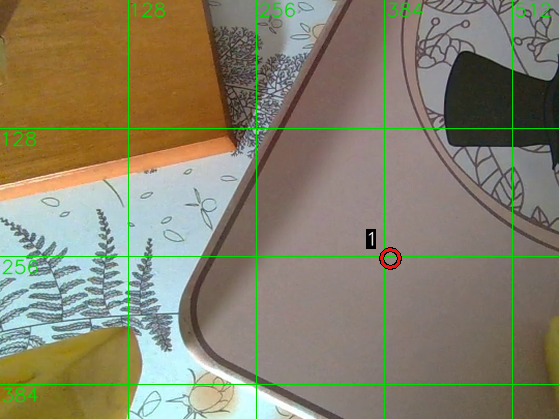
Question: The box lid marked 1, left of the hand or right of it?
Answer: right

